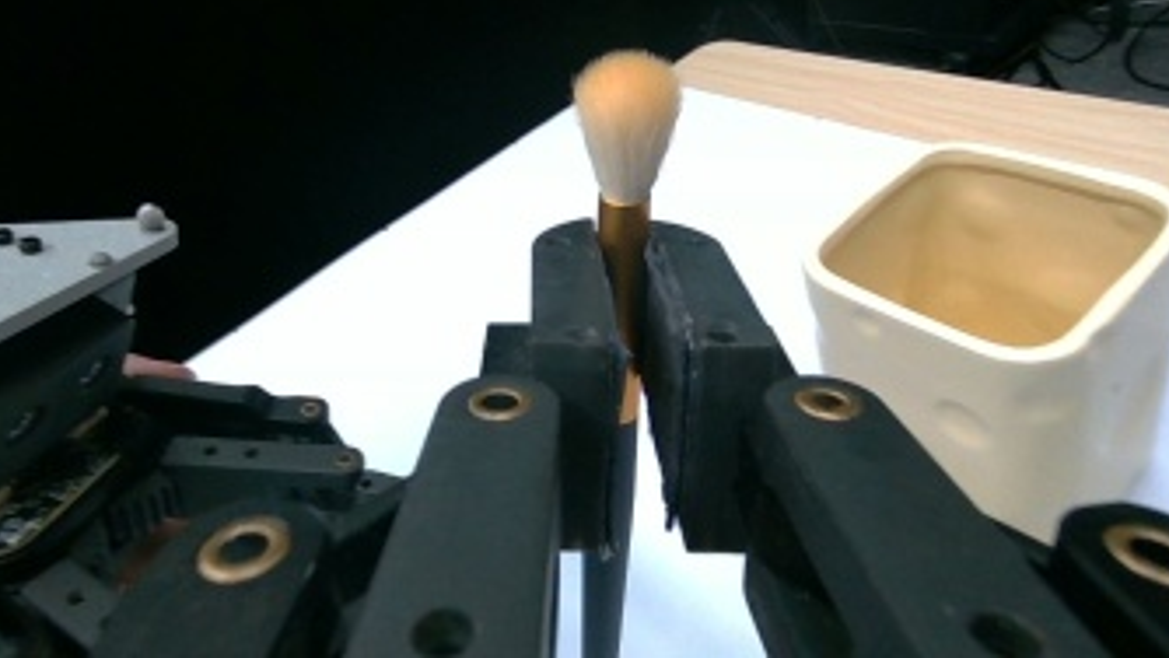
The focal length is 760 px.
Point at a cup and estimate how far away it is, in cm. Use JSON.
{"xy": [995, 278], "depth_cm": 27.0}
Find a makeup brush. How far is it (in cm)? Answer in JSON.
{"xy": [635, 71], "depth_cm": 8.9}
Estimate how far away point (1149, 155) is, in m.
0.400
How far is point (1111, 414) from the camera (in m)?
0.206
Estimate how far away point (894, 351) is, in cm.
21.3
